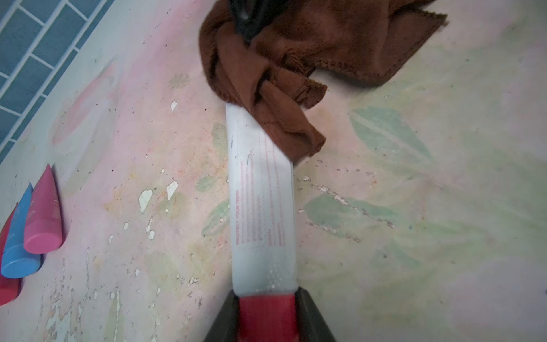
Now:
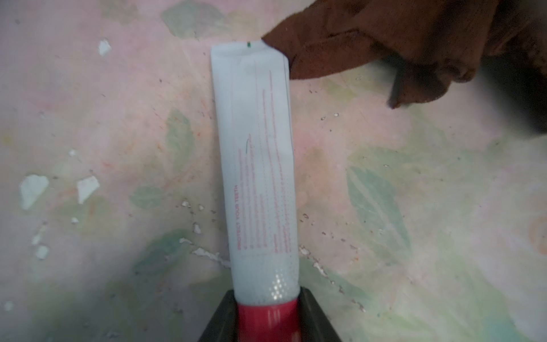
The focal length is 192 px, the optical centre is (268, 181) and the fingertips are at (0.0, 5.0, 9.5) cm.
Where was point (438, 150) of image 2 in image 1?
[440, 63]
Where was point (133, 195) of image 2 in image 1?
[197, 185]
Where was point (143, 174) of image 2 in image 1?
[201, 169]
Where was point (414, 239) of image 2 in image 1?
[434, 148]
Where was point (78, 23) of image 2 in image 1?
[160, 98]
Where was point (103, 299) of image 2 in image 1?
[186, 257]
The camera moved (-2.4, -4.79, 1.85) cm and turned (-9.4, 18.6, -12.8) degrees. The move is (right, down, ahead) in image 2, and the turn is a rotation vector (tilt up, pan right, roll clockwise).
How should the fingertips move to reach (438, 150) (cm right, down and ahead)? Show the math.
Same point in image 1: (440, 63)
Lens distortion: small
Without the rotation = (440, 63) rotated by (9.4, -18.6, 12.8) degrees = (381, 79)
Parallax in y = 79 − 150 = -71 px
Pixels from centre = 79 − 181 = -102 px
Depth = (focal length × move down − pixels from centre × move ahead) ÷ parallax = (192 × (-4.79) − (-102) × 1.85) ÷ (-71) = (-919.68 − (-188.7)) ÷ (-71) = -730.98 ÷ (-71) = 10.3 cm
Right of the camera = (x − centre x) × depth ÷ focal length = (438 − 268) × 10.3 ÷ 192 = 9.1 cm
Down from the camera = (y − centre y) × depth ÷ focal length = (150 − 181) × 10.3 ÷ 192 = -1.7 cm
Offset = (right, down, depth) − fingertips = (9.1, -1.7, 10.3) − (0.0, 5.0, 9.5) = (9.1, -6.7, 0.8) cm
Between the fingers? no
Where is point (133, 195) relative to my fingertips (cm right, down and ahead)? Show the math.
Same point in image 1: (197, 185)
Lens distortion: small
Without the rotation = (197, 185) rotated by (9.4, -18.6, 12.8) degrees = (116, 123)
Parallax in y = 123 − 195 = -72 px
Pixels from centre = 123 − 181 = -58 px
Depth = (focal length × move down − pixels from centre × move ahead) ÷ parallax = (192 × (-4.79) − (-58) × 1.85) ÷ (-72) = (-919.68 − (-107.3)) ÷ (-72) = -812.38 ÷ (-72) = 11.3 cm
Right of the camera = (x − centre x) × depth ÷ focal length = (133 − 268) × 11.3 ÷ 192 = -7.9 cm
Down from the camera = (y − centre y) × depth ÷ focal length = (195 − 181) × 11.3 ÷ 192 = 0.8 cm
Offset = (right, down, depth) − fingertips = (-7.9, 0.8, 11.3) − (0.0, 5.0, 9.5) = (-7.9, -4.2, 1.8) cm
Between the fingers? no
